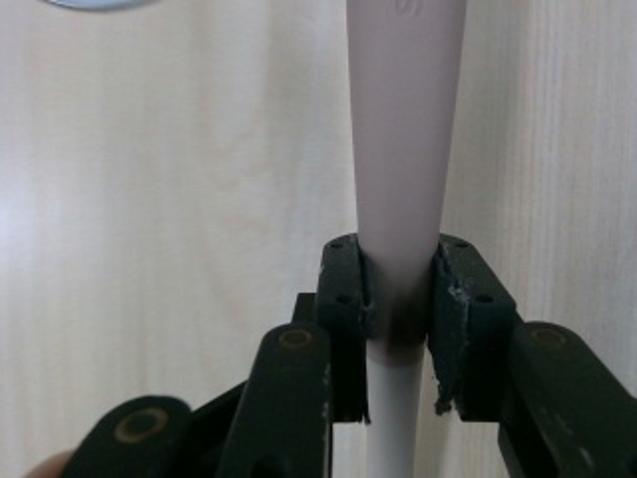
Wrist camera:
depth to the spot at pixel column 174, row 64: 19 cm.
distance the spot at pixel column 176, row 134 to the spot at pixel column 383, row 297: 13 cm.
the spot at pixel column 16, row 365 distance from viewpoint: 22 cm.
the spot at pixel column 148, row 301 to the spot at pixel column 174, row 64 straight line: 10 cm.
